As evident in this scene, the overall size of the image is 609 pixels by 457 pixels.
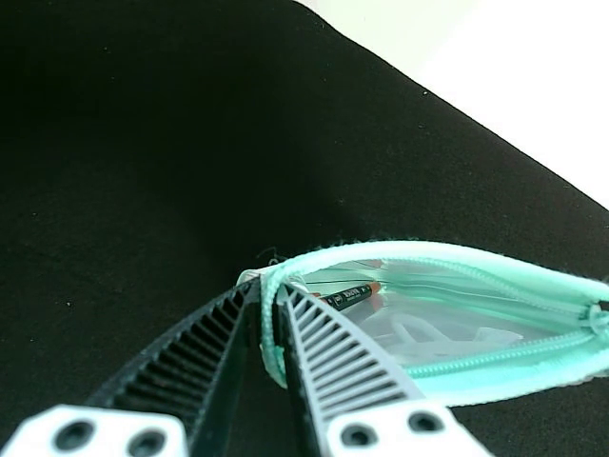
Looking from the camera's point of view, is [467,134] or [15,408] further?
[467,134]

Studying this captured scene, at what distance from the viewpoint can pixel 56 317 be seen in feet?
0.765

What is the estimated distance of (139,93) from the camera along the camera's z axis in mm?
243

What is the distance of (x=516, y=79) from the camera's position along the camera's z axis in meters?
0.294

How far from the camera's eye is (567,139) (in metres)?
0.302

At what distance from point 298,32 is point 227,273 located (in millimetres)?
150

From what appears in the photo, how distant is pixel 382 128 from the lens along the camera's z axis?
0.897 feet

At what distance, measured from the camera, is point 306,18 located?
0.264 meters

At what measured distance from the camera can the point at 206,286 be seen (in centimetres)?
25.0

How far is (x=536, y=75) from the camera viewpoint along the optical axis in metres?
0.298

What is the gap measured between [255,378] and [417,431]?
0.631 feet

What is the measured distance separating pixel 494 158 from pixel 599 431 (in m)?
0.212

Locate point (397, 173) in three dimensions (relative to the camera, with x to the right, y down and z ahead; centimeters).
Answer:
(6.5, -3.1, 27.5)

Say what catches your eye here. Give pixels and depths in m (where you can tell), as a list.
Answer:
- black desk [144, 144]: 0.243 m
- dark pen [346, 296]

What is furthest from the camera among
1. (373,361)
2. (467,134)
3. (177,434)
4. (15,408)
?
(467,134)

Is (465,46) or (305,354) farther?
(465,46)

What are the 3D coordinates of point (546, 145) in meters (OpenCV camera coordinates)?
(0.173, -0.054, 0.298)
